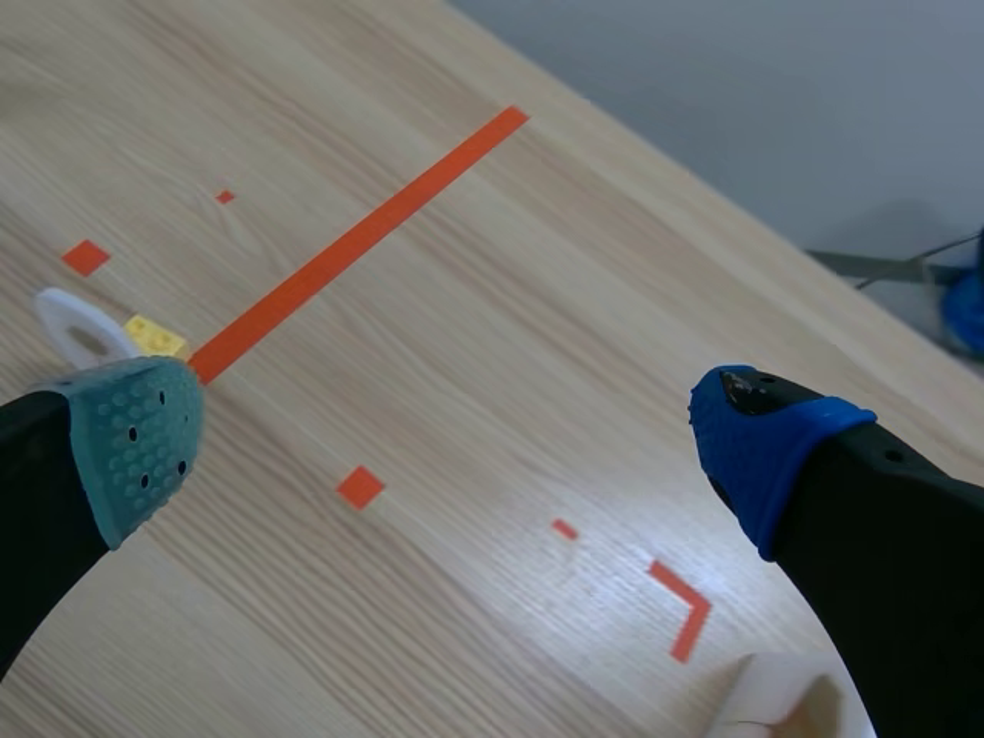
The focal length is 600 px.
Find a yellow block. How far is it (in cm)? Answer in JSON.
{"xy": [156, 332], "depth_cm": 33.8}
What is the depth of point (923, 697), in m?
0.067
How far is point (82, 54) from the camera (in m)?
0.421
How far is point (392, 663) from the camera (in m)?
0.303
